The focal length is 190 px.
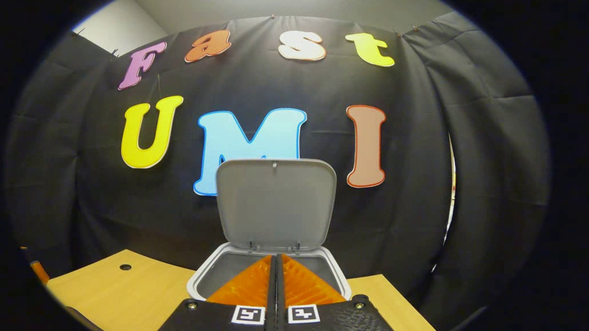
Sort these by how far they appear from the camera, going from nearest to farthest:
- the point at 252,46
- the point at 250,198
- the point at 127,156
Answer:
the point at 250,198 → the point at 127,156 → the point at 252,46

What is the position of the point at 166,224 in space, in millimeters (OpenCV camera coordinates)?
(-433, 224, 479)

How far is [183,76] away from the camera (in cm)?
50.8

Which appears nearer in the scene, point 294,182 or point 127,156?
point 294,182

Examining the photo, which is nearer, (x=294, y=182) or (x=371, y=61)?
(x=294, y=182)

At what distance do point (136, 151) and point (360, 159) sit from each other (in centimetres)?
75.4

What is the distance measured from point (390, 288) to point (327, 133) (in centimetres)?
64.6

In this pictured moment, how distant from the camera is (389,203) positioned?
562 millimetres

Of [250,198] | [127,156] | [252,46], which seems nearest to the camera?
[250,198]

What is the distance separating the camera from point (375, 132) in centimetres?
53.9

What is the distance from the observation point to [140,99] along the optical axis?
0.479 meters

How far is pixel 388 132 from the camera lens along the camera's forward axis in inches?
21.69

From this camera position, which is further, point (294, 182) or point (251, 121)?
point (251, 121)

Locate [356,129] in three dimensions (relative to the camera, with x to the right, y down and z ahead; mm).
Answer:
(191, -125, 528)

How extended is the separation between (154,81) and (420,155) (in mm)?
1054

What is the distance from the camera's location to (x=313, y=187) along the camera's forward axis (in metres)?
0.291

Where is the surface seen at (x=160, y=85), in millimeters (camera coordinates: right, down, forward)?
(-497, -366, 495)

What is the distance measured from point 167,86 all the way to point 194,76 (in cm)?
11.6

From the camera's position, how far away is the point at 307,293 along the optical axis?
8.1cm

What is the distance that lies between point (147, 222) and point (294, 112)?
66.9 cm

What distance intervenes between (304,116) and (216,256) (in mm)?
455

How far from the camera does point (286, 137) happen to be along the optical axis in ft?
1.634

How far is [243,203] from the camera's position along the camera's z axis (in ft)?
0.940
